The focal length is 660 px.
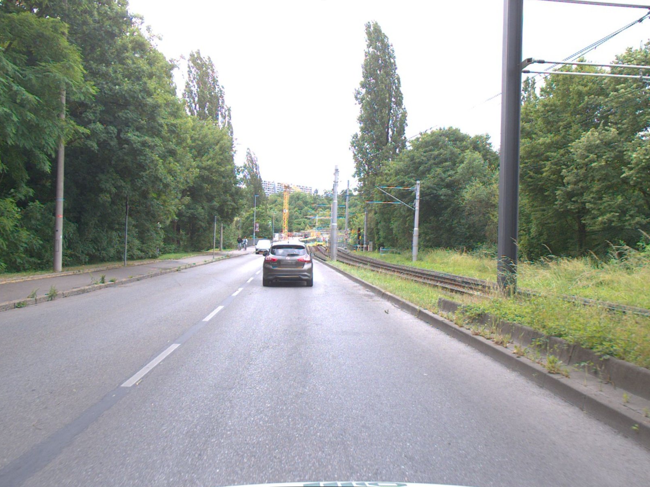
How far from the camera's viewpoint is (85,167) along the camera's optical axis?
3011 cm

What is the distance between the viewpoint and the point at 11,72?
49.6 ft

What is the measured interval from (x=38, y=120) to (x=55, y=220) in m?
8.92

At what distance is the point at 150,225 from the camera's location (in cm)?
3712

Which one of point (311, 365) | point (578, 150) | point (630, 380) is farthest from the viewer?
point (578, 150)

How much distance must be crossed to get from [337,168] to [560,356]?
40.1m

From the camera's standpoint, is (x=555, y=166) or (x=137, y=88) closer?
(x=137, y=88)

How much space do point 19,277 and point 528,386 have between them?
1836 cm

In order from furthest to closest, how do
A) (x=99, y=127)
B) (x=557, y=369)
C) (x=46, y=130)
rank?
(x=99, y=127) > (x=46, y=130) > (x=557, y=369)

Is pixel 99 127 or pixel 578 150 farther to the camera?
pixel 578 150

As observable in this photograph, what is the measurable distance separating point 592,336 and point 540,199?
36.8 metres

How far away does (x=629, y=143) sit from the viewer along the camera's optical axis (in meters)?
38.4

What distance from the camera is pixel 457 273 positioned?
45498mm

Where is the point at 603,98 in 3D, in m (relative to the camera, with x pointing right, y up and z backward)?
(16.71, 8.28, -39.45)

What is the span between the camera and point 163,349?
9564 millimetres

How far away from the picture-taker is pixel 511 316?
33.7ft

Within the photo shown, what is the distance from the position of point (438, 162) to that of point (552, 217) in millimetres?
23860

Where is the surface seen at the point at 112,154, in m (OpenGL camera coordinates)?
(-9.81, 3.93, -30.18)

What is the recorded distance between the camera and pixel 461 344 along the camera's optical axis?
10.3 m

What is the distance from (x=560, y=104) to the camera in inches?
1609

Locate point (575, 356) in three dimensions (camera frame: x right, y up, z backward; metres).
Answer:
(2.92, -1.26, -7.68)

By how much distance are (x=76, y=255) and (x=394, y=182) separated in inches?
1648

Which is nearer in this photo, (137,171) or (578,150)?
(137,171)
